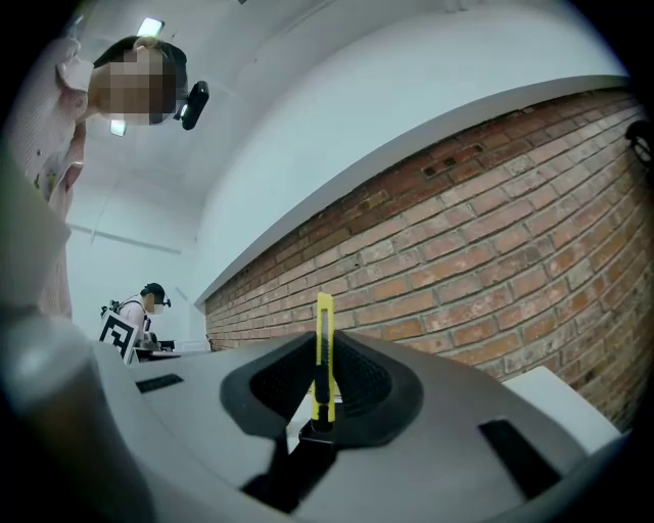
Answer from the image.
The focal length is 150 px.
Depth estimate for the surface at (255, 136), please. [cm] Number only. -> 112.8
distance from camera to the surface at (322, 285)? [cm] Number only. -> 56.4
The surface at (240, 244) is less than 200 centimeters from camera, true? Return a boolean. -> True
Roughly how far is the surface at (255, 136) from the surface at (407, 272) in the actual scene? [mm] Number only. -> 1643
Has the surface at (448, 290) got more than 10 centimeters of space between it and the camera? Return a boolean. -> True
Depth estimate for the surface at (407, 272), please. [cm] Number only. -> 39.9
